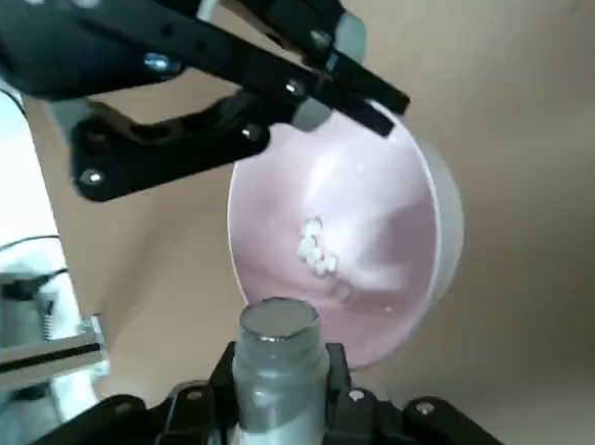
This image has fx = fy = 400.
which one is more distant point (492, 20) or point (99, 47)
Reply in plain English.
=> It's point (492, 20).
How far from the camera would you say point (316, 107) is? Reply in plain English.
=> Looks like 5 inches.
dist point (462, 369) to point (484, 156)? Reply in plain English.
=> Approximately 7 inches.
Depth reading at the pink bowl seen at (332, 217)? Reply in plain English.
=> It's 8 inches away.
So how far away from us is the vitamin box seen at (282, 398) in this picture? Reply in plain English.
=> It's roughly 5 inches from the lens.
